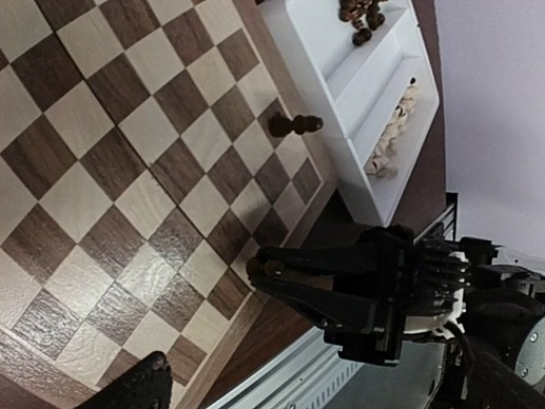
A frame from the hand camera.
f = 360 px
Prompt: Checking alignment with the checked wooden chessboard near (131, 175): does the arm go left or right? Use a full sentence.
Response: In the photo, the checked wooden chessboard near (131, 175) is found to the left of the gripper.

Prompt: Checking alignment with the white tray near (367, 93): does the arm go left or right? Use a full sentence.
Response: In the photo, the white tray near (367, 93) is found to the right of the gripper.

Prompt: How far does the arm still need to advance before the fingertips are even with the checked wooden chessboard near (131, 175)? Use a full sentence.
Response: The along-axis distance from the fingertips to the checked wooden chessboard near (131, 175) works out to 10.1 cm.

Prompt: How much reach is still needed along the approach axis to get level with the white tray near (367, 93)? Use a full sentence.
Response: The remaining forward travel before the fingers are even with the white tray near (367, 93) is 37.6 cm.

